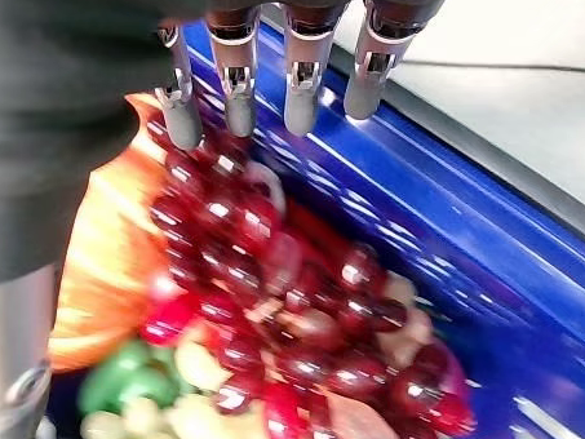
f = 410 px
[request] Which is further into the scene, the spot at column 181, row 89 or the spot at column 17, row 233?
[reply] the spot at column 181, row 89
[request] What's the range from the camera to the spot at column 238, row 208?
[reply] roughly 19.2 cm
[request] What's the camera's distance to the spot at column 227, row 47?
[reply] roughly 13.1 cm
[request] camera to the spot at column 124, row 70 distance pls
[reply] roughly 5.0 cm
